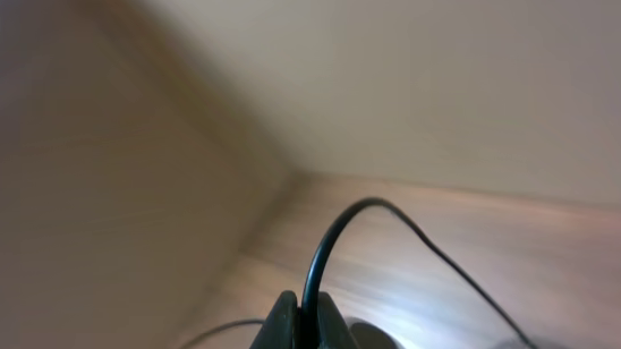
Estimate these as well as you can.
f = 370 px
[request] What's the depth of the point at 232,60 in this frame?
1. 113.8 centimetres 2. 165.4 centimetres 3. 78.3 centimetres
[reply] 3. 78.3 centimetres
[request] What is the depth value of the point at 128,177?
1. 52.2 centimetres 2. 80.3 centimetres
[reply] 2. 80.3 centimetres
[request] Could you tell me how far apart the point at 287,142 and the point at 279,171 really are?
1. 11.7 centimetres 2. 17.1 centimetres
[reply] 1. 11.7 centimetres
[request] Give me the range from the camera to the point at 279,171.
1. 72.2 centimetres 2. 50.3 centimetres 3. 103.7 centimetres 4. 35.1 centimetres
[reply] 3. 103.7 centimetres
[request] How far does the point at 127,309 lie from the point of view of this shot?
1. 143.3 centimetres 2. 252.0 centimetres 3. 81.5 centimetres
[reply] 3. 81.5 centimetres
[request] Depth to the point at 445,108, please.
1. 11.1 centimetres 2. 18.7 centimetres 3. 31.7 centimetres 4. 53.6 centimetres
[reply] 4. 53.6 centimetres
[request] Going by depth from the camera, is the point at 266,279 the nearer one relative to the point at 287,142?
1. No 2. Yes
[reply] 2. Yes
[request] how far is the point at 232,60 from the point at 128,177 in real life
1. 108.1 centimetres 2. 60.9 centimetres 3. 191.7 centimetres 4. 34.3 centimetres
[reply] 4. 34.3 centimetres
